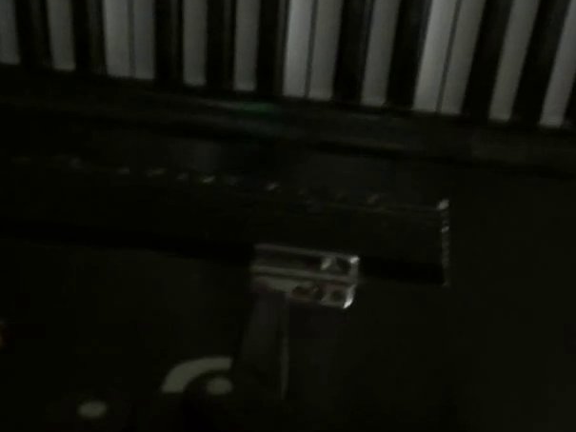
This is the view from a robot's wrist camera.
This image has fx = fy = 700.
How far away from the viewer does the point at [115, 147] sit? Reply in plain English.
Estimated at 36.5 cm.

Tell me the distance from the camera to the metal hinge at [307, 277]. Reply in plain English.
I'd say 29.1 cm.

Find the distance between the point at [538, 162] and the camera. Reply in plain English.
35.6 cm from the camera.

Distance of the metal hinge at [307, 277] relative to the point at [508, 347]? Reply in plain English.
I get 8.7 cm.

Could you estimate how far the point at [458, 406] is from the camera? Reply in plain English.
Somewhere near 26.2 cm.

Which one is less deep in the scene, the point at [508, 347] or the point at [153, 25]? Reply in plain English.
The point at [508, 347] is closer to the camera.

